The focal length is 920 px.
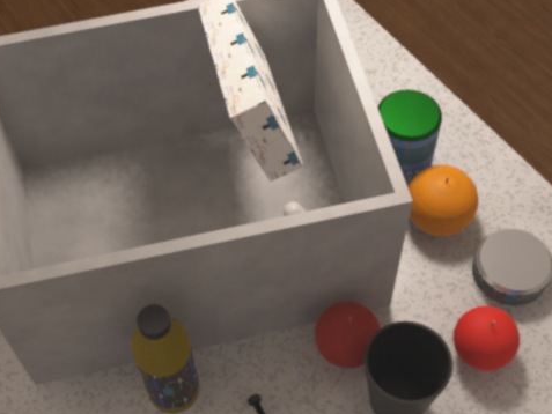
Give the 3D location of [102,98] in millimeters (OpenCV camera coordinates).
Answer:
(-201, -126, 1064)

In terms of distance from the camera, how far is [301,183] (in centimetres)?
111.9

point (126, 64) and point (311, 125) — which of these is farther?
point (311, 125)

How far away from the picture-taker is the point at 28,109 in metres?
1.048

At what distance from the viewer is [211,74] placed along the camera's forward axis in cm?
107.4

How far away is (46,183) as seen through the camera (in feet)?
3.689

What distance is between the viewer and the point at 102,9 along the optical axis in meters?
2.473

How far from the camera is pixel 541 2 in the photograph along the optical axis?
246.2 centimetres

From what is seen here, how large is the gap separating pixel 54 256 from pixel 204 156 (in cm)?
22.0

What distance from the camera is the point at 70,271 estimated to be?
2.668 ft

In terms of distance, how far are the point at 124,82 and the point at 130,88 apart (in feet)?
0.042

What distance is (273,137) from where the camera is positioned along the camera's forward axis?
2.895 feet

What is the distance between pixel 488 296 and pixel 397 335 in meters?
0.159

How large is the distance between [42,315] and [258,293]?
21.5 centimetres

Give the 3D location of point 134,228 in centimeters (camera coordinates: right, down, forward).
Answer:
(-16.8, 2.5, 108.8)

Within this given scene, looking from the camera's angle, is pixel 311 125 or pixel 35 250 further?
pixel 311 125
